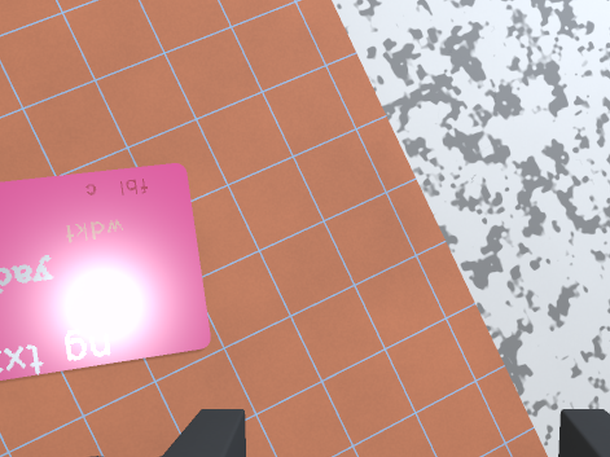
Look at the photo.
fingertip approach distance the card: 4.7 cm
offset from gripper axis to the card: 9.9 cm left, 3.1 cm up
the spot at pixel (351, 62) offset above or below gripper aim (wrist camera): 9.2 cm up
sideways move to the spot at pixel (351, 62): 1.1 cm left
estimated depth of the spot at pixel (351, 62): 22.3 cm
